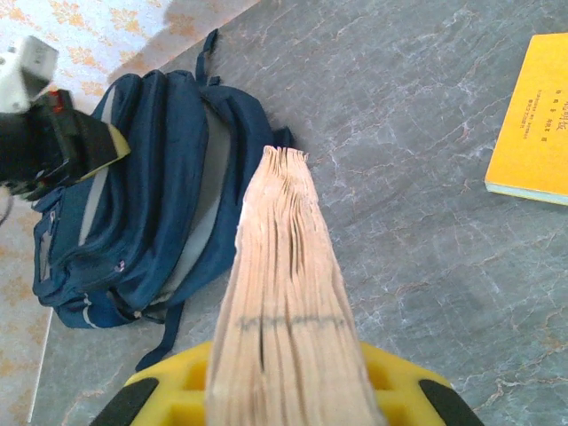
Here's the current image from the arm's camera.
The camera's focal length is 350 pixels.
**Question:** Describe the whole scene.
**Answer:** A yellow gripper holds a thick, worn stack of pages, seen edge-on, above a grey marbled surface. A dark blue backpack rests on the left near a pale surface with an orange floral pattern, and a yellow book lies on the right. Part of a black device also reaches in from the left edge.

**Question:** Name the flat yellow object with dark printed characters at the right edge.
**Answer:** A yellow book

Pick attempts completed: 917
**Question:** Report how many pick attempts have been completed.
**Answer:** 917 pick attempts

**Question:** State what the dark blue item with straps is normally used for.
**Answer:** It is normally used for carrying belongings, usually on a person's back.

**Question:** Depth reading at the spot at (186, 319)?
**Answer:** 44.9 cm.

